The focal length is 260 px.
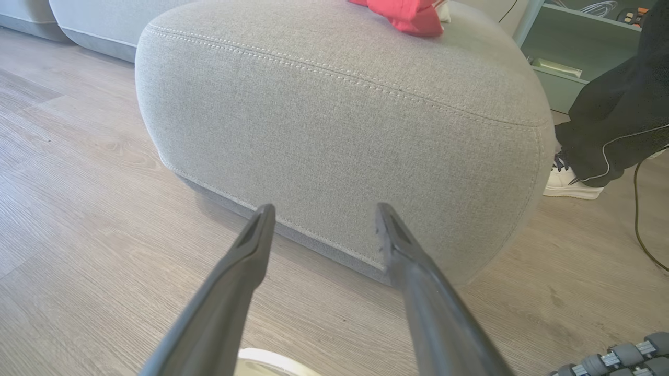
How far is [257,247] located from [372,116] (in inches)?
7.43

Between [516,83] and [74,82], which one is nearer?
[516,83]

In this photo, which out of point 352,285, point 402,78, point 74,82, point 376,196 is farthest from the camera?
point 74,82

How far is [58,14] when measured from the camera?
97.5 centimetres

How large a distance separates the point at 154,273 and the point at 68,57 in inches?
49.43

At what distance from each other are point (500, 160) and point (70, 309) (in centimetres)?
59.4

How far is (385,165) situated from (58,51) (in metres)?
1.62

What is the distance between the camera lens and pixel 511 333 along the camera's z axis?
406mm

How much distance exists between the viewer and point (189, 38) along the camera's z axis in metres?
0.30

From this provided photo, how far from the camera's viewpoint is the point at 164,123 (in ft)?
1.21

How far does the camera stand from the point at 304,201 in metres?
0.33

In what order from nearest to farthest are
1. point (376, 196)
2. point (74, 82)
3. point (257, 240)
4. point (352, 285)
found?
point (257, 240) < point (376, 196) < point (352, 285) < point (74, 82)

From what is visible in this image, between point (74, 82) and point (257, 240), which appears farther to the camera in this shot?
point (74, 82)

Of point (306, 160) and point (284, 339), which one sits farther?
point (284, 339)

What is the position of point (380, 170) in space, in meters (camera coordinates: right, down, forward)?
(0.049, -0.011, 0.258)

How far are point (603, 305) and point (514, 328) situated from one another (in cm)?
23.2

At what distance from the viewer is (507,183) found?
0.23 metres

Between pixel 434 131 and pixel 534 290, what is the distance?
0.47 metres

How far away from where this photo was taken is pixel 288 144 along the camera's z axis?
0.29 meters

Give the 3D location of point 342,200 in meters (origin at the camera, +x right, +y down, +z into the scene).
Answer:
(0.012, 0.023, 0.299)

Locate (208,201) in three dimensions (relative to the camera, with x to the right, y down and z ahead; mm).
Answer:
(-264, 44, 545)

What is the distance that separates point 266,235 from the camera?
93 mm

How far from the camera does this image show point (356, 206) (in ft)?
0.96
